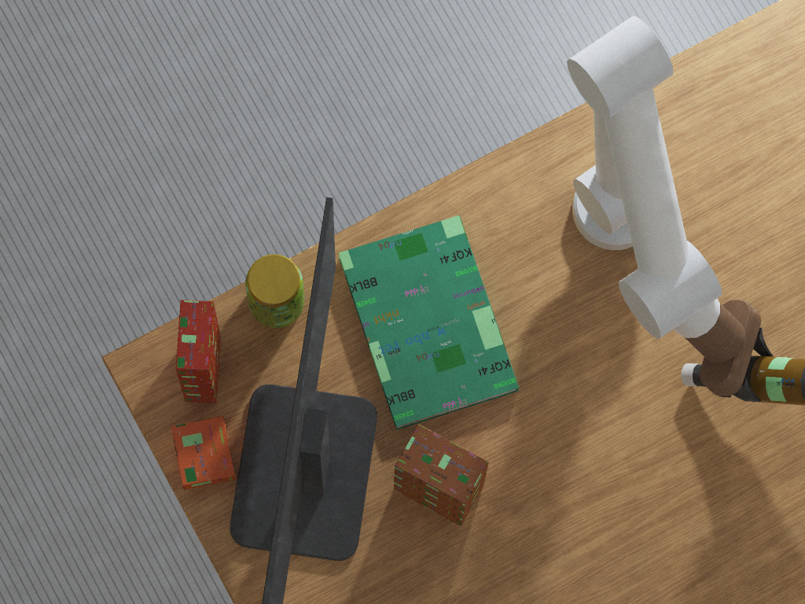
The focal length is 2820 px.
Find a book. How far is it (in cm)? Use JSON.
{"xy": [428, 322], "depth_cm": 375.1}
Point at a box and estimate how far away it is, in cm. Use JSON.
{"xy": [439, 475], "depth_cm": 355.7}
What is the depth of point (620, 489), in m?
3.72
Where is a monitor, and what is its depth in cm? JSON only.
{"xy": [312, 454], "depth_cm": 344.8}
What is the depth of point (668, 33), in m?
4.65
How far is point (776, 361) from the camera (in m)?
3.64
